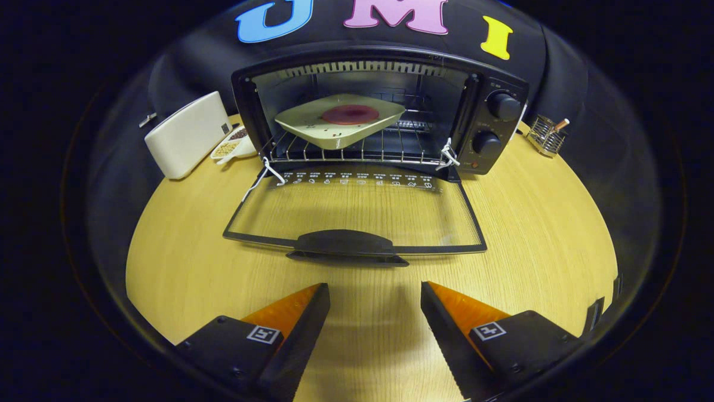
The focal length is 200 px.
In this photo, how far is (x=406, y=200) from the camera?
24.8 centimetres

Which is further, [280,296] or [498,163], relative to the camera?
[498,163]

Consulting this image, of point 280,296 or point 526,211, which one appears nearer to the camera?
point 280,296

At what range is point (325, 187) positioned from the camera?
0.27 m

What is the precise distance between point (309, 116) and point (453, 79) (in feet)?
0.63

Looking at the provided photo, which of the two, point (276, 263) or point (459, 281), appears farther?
point (276, 263)

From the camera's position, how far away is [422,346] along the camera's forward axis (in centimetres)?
12.7

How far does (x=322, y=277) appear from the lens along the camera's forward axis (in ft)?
0.62

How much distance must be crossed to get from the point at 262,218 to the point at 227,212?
78 millimetres

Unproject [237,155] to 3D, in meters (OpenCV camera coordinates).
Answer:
(-0.231, -0.102, 0.317)

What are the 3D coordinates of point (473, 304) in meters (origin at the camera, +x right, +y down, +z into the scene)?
(0.070, 0.072, 0.087)

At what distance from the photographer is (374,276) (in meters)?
0.18

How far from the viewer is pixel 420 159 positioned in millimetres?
227

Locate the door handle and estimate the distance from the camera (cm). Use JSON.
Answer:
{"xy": [345, 244], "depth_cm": 16.1}

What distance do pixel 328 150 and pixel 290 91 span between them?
140mm

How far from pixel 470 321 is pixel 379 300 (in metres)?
0.11

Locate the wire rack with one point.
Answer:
(355, 149)

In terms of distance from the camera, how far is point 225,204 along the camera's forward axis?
0.27m

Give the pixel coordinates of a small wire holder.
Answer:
(547, 136)

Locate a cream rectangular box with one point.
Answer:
[188, 135]

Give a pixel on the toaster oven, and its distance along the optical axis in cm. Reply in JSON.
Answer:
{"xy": [498, 126], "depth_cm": 17.1}

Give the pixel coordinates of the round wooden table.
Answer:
[181, 267]

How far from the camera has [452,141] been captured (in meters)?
0.21
